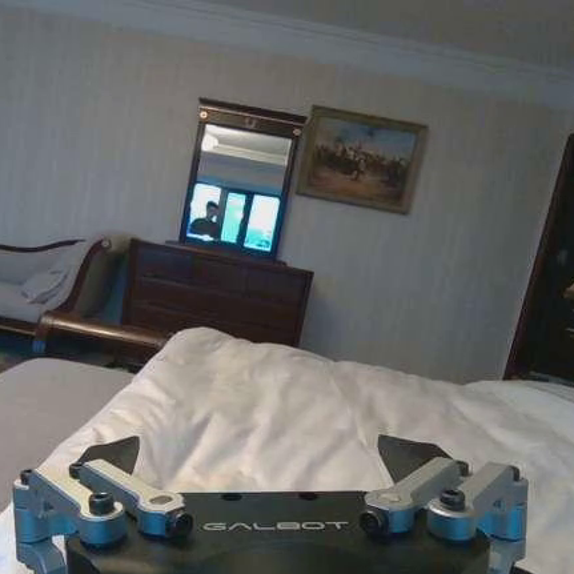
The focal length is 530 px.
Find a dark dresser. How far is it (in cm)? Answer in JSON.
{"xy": [183, 287], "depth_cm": 333.1}
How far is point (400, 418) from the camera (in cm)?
120.3
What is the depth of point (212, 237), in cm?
372.5
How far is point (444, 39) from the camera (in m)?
3.360
